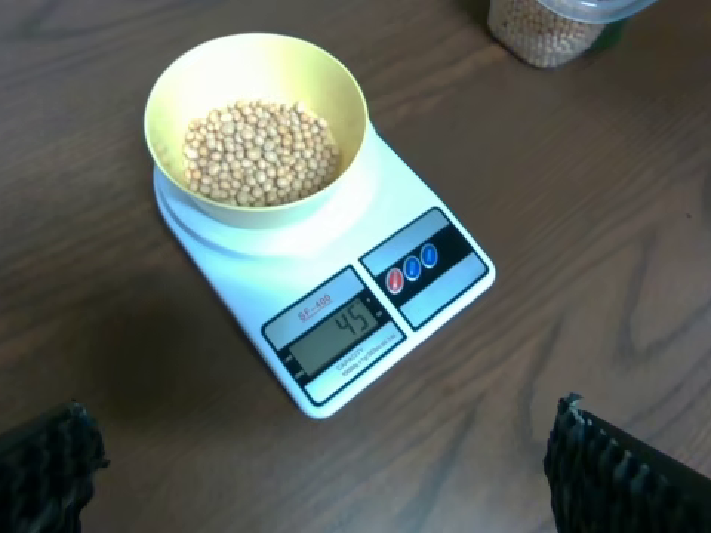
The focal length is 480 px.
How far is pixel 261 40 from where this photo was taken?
0.28 metres

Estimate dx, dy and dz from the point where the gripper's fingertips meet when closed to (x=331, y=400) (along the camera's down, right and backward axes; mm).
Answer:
(39, -7, -168)

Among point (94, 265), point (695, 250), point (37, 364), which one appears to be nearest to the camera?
point (37, 364)

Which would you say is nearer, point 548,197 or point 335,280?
point 335,280

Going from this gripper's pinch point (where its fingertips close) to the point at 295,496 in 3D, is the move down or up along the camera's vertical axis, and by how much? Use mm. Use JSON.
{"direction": "down", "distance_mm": 89}

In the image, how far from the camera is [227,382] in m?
0.27

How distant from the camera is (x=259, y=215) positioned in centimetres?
23.9

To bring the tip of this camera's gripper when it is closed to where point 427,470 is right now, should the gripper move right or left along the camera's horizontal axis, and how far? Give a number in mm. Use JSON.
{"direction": "right", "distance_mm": 46}

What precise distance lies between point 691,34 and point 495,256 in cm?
33.1

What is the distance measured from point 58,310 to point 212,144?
136 millimetres

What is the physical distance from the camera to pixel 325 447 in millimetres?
267

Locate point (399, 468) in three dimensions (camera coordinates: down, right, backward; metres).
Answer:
(0.112, 0.024, -0.268)

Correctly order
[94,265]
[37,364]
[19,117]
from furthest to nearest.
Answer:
[19,117] → [94,265] → [37,364]

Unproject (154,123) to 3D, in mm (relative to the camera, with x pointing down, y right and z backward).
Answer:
(-76, -107, -249)

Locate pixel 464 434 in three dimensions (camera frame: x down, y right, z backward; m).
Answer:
(0.097, 0.063, -0.281)

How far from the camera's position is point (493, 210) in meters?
0.35

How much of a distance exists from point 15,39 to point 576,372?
18.79 inches

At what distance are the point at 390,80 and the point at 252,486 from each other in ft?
1.02

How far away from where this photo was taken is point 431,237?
309mm

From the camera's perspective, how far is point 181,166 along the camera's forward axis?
0.887ft

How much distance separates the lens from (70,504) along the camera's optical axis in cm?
8.8

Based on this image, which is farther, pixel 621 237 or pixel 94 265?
pixel 621 237

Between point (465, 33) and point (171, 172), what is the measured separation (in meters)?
0.30

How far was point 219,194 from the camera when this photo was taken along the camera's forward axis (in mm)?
270

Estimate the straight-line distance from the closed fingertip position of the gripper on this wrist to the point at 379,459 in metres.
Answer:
0.19

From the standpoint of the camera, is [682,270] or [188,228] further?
[682,270]

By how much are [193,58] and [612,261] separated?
12.00 inches
